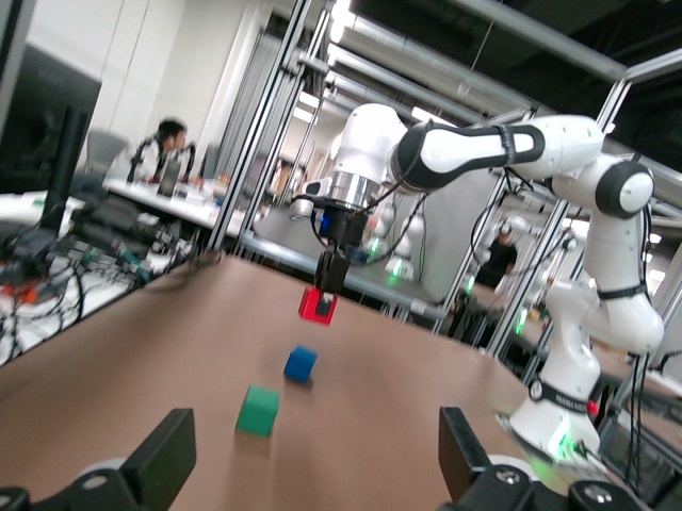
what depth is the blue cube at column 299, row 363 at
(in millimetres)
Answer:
842 millimeters
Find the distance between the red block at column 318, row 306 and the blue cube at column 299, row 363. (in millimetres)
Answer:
226 millimeters
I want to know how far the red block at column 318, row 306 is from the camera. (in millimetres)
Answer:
669 millimeters
